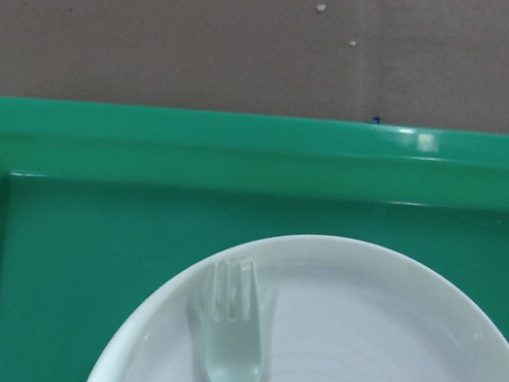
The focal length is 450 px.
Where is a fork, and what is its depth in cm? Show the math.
Pixel: (231, 326)
Opposite edges: (203, 364), (263, 364)
Size in pixels = 263 - 203 = 60 px
Real size: about 2.4 cm
Distance from the camera = focal length * real size / size in pixels = 450 * 2.4 / 60 = 18.0 cm
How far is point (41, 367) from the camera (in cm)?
18.4
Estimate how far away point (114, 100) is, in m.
0.200
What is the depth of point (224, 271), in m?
0.179
